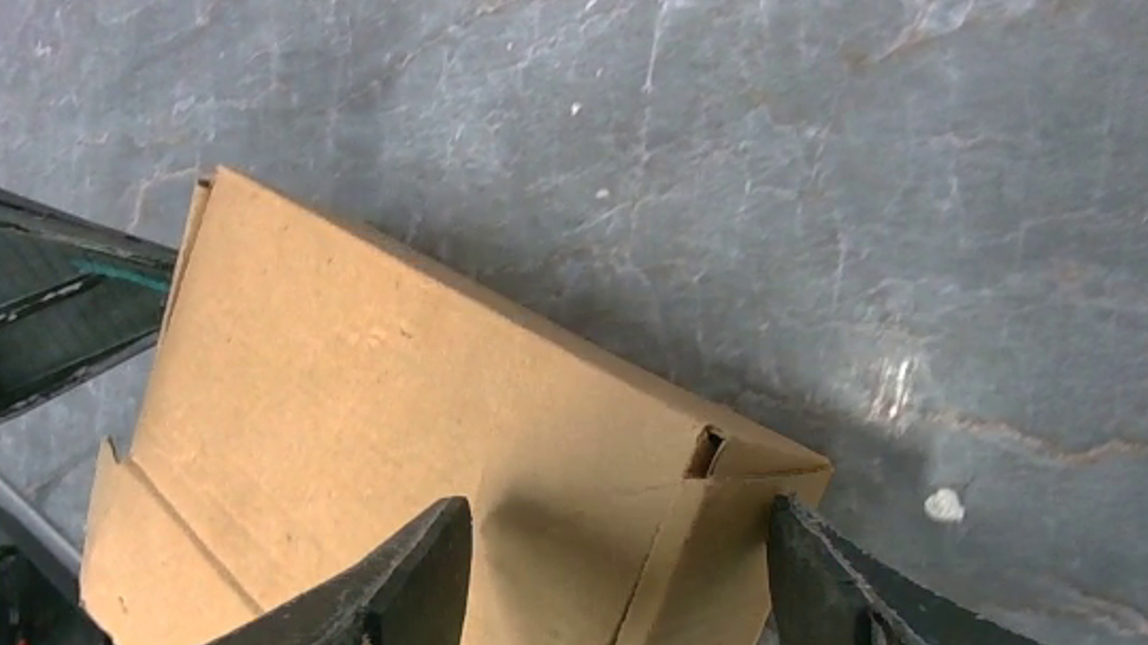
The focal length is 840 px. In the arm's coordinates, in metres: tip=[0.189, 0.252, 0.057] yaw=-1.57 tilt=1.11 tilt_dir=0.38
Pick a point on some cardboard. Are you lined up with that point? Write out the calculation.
Cardboard: pixel (341, 384)
Where the gripper would land, going straight down: (616, 520)
Offset right in the image ≈ -0.067 m
Offset up in the image ≈ 0.030 m
Image right, in the arm's axes = (cos(yaw), sin(yaw)) = (cos(-1.57), sin(-1.57)) = (0.001, -1.000)
Image up, in the arm's axes = (-sin(yaw), cos(yaw)) = (1.000, 0.001)
Move = offset right × image right + offset up × image up = -0.067 × (0.001, -1.000) + 0.030 × (1.000, 0.001) = (0.030, 0.067) m
New position = tip + move = (0.189, 0.252) + (0.030, 0.067) = (0.219, 0.319) m
Length of the move = √(0.030² + 0.067²) = 0.073 m
Lined up (within 0.02 m)? 0.073 ≥ 0.02, so no
